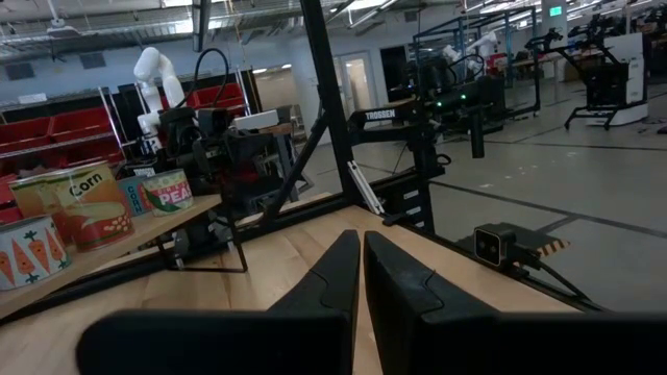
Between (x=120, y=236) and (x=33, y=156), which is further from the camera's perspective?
(x=33, y=156)

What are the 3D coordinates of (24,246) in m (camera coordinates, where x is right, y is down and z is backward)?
(-0.316, 0.056, -0.339)

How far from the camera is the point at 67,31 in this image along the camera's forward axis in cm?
414.8

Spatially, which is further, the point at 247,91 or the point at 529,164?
the point at 247,91

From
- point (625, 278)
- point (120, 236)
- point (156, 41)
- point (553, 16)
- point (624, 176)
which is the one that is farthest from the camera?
point (156, 41)

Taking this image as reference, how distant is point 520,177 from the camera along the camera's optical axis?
319.3 centimetres

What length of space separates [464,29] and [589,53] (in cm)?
152.9

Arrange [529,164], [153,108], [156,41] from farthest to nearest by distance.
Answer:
1. [156,41]
2. [529,164]
3. [153,108]

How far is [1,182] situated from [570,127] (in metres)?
5.632

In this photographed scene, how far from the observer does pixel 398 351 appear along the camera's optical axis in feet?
0.234

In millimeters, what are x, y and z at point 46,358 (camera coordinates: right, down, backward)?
(-408, 237, -471)

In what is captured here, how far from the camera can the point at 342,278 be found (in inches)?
2.82

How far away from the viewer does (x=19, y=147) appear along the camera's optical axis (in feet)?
11.998

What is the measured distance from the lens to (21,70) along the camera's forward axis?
13.598 ft

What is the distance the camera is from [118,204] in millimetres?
432

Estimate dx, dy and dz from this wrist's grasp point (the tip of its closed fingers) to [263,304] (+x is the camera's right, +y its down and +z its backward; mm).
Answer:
(-116, 148, -383)

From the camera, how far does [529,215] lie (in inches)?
96.91

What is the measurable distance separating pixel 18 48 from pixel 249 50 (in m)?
2.767

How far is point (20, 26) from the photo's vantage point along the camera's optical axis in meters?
4.041

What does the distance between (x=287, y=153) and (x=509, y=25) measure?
3816mm

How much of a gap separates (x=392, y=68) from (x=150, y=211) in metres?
4.963

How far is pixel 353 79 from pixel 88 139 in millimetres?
3490

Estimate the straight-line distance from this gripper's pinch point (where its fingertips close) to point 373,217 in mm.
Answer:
635

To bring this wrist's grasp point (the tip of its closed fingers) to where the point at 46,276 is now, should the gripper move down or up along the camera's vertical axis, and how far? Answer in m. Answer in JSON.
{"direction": "down", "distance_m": 0.071}

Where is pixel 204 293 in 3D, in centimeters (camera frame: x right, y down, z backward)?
(-21.9, 17.1, -56.2)

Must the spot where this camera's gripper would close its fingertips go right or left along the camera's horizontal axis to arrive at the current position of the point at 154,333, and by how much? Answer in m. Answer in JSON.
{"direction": "left", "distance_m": 0.029}

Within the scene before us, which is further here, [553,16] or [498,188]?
[553,16]
